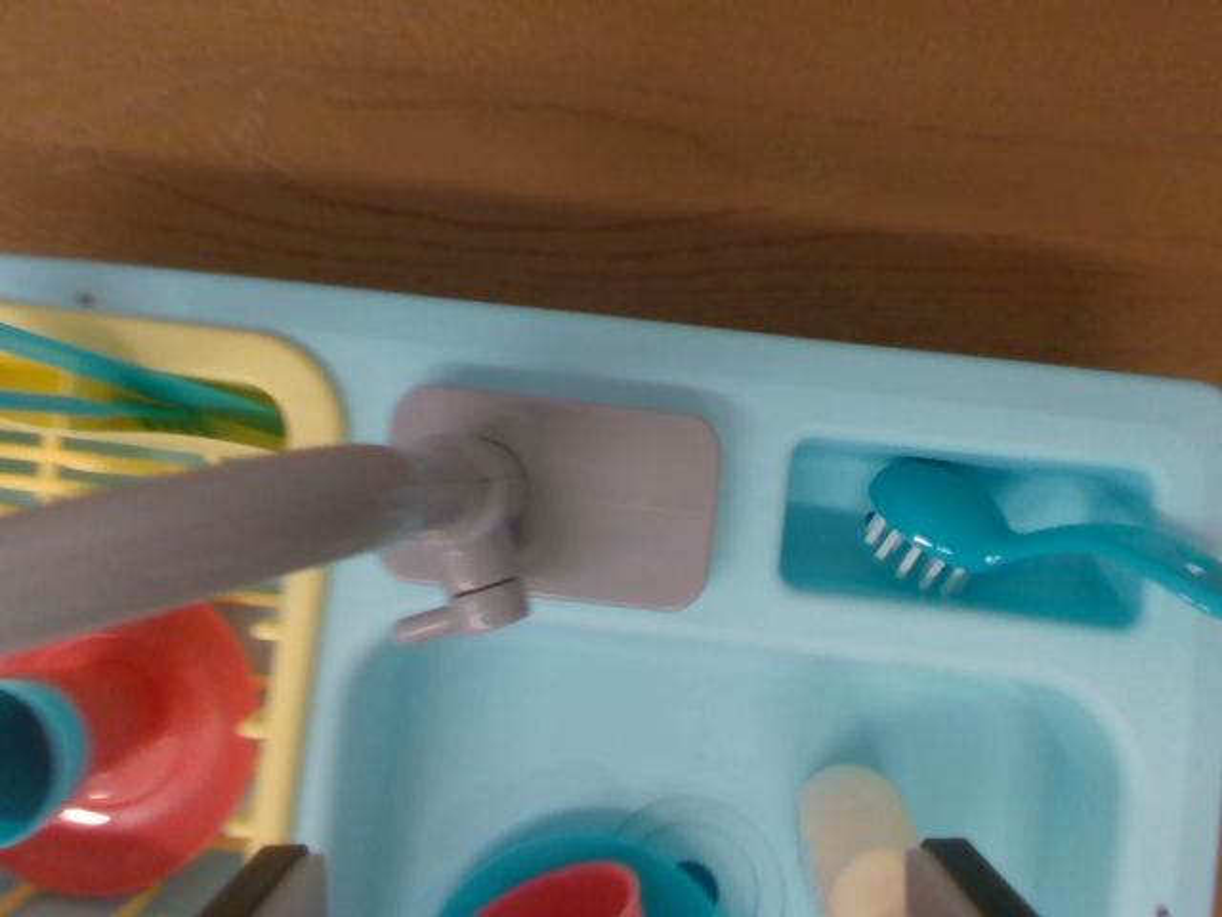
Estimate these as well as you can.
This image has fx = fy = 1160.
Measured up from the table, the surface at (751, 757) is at four centimetres.
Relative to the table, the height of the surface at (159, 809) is five centimetres.
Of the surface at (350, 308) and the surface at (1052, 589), the surface at (350, 308) is higher.
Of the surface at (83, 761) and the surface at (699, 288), the surface at (699, 288) is lower.
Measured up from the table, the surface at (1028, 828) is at four centimetres.
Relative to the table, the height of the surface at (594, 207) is zero centimetres.
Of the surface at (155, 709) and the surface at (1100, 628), the surface at (1100, 628) is higher.
